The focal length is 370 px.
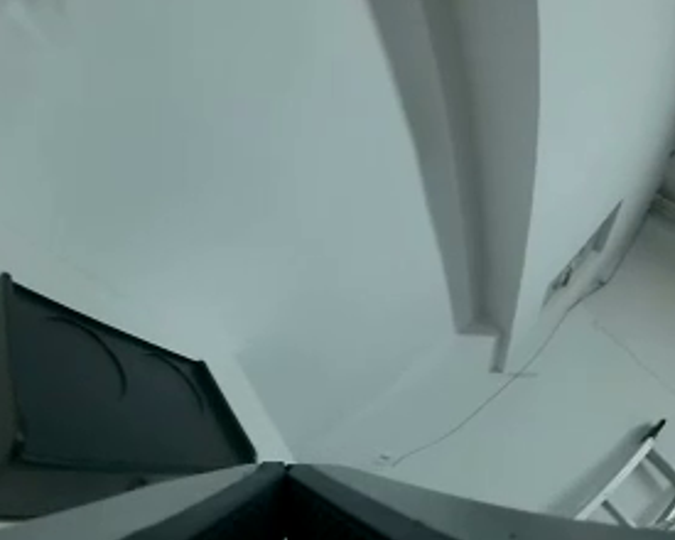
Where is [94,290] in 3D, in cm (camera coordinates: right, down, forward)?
(-32.5, 2.6, 43.2)

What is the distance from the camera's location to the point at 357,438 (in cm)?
170.9

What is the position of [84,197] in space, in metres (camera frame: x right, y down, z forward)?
(-0.304, -0.093, 0.384)

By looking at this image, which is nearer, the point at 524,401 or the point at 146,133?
the point at 146,133

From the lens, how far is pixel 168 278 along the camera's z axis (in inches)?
21.01

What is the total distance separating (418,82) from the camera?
59.8 cm

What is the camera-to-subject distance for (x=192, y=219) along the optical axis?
50.1cm

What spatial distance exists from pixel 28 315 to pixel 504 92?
2.373 feet

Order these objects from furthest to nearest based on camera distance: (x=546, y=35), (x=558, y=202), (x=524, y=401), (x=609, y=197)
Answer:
(x=524, y=401) > (x=609, y=197) > (x=558, y=202) > (x=546, y=35)

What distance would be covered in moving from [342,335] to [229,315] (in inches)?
14.99

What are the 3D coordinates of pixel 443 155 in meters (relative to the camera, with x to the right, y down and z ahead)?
(0.221, -0.235, 0.757)

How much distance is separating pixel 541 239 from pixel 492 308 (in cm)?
50.3

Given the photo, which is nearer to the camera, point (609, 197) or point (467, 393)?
point (609, 197)

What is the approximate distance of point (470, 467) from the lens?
1835 millimetres

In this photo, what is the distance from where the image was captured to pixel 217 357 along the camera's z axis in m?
0.670

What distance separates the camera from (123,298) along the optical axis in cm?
49.9

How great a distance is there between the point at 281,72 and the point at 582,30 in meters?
0.513

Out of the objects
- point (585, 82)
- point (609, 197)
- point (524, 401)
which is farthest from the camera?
point (524, 401)

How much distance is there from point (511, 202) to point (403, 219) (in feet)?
0.854

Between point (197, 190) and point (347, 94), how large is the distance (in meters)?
0.262

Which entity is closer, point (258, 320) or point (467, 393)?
point (258, 320)

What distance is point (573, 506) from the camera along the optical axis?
64.79 inches

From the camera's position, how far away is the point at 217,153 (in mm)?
466
